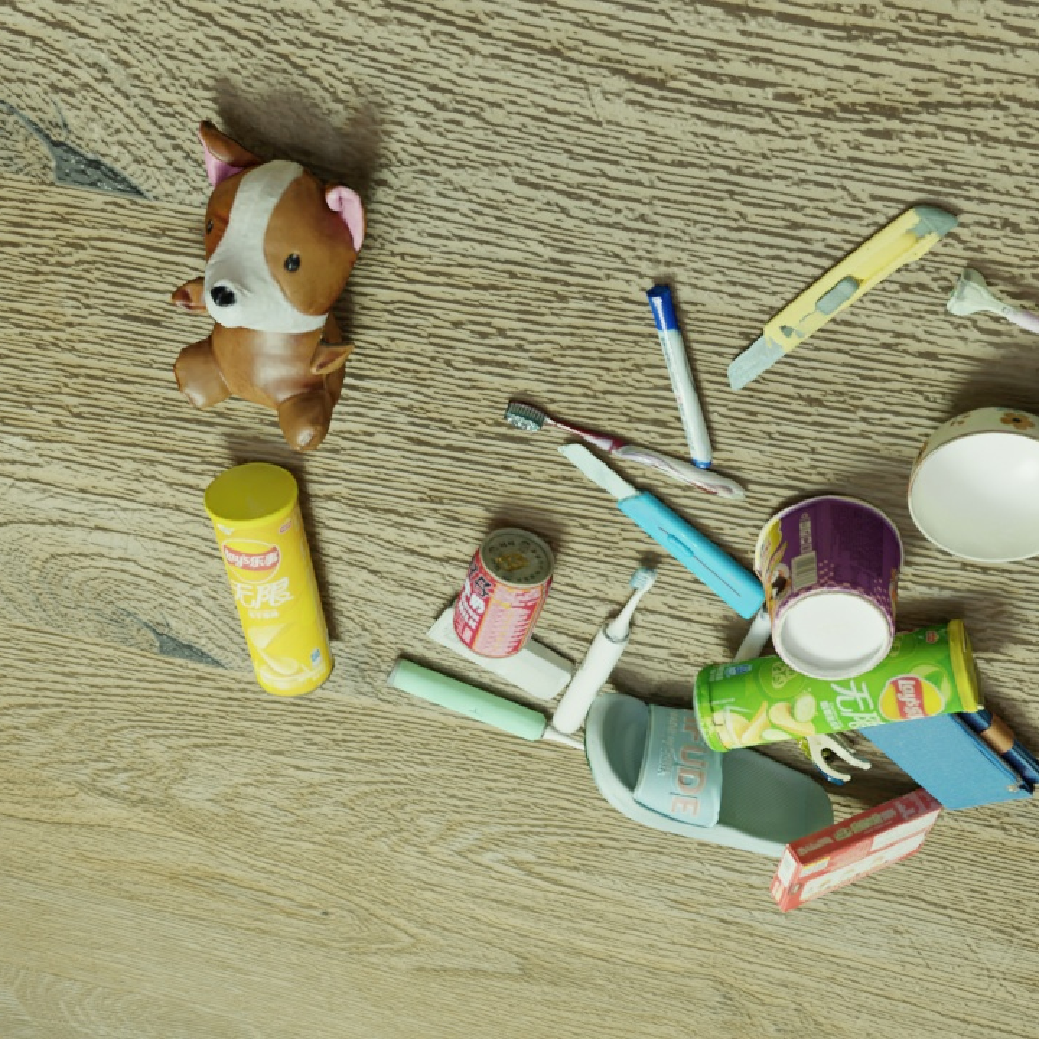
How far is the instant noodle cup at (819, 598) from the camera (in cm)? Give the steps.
Opposite edges: (828, 494), (828, 679)
Real size across the line of sight: about 13.3 cm
Size in pixels = 679 - 494 = 185 px
Focal length: about 1320 px
Depth = focal length * real size / size in pixels = 1320 * 13.3 / 185 = 94.9 cm
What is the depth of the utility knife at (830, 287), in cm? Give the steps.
Opposite edges: (727, 371), (946, 209)
Real size across the line of sight: about 17.6 cm
Size in pixels = sqrt((946 - 727)^2 + (371 - 209)^2) = 272 px
Depth = focal length * real size / size in pixels = 1320 * 17.6 / 272 = 85.4 cm
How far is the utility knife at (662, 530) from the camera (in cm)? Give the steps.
Opposite edges: (572, 443), (763, 608)
Real size across the line of sight: about 19.3 cm
Size in pixels = sqrt((763 - 572)^2 + (608 - 443)^2) = 252 px
Depth = focal length * real size / size in pixels = 1320 * 19.3 / 252 = 101.1 cm
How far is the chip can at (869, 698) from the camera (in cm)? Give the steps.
Opposite edges: (695, 714), (974, 663)
Real size across the line of sight: about 22.1 cm
Size in pixels = sqrt((974 - 695)^2 + (714 - 663)^2) = 284 px
Depth = focal length * real size / size in pixels = 1320 * 22.1 / 284 = 102.7 cm
